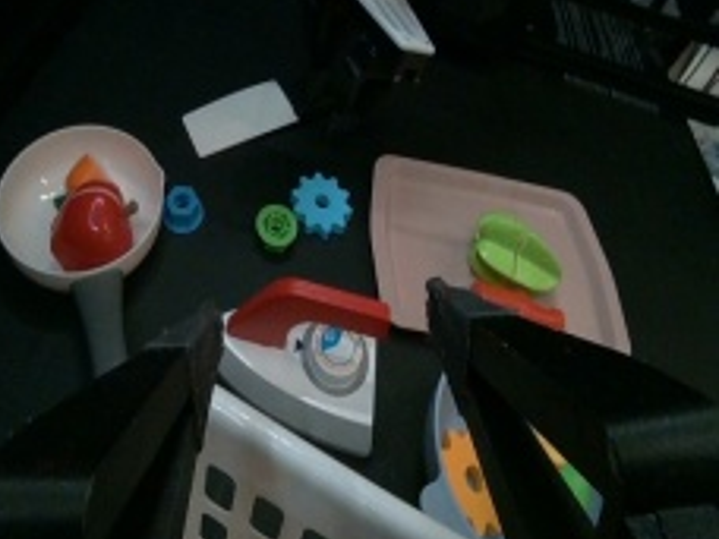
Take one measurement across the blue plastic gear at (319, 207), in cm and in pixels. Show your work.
True span ≈ 4.4 cm
Edge pixels: (304, 223), (339, 188)
Apparent span = √((339 − 304)² + (223 − 188)²) = 49 px
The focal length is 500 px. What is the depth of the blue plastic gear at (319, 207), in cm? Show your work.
Depth = focal length × true span / apparent span = 500 × 4.4 / 49 = 44.9 cm
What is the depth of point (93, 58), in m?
0.506
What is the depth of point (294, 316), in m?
0.318
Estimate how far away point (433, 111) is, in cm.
53.6
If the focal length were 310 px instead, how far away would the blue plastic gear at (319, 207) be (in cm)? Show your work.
Depth = focal length × true span / apparent span = 310 × 4.4 / 49 = 27.8 cm
